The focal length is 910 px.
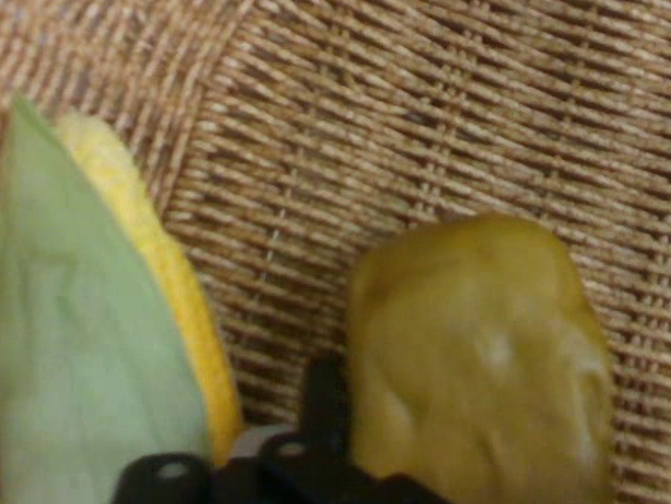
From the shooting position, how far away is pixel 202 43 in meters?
0.230

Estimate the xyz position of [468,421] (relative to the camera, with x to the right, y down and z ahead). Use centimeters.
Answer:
(2.5, 3.2, 17.1)

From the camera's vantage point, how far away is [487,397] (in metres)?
0.172

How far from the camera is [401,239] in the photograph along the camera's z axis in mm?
191

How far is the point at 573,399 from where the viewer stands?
17.1cm

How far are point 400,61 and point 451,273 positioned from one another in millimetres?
76

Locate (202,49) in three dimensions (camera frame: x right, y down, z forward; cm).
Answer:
(-3.3, -5.1, 23.0)

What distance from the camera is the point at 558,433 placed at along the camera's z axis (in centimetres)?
16.9

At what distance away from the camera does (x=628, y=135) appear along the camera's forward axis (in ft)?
0.738

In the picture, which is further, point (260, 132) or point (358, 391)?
point (260, 132)

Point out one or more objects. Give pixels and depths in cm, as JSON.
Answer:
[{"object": "corn", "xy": [98, 376], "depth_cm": 17.4}, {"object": "potato", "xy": [481, 367], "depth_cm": 17.3}]

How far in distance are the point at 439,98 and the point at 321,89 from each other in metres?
0.030

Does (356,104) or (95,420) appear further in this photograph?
(356,104)

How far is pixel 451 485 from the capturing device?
16.9cm

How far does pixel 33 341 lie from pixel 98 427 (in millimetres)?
22

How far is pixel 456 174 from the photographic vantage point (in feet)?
0.740

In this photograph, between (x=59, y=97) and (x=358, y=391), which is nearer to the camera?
(x=358, y=391)

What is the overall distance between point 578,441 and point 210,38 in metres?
0.132
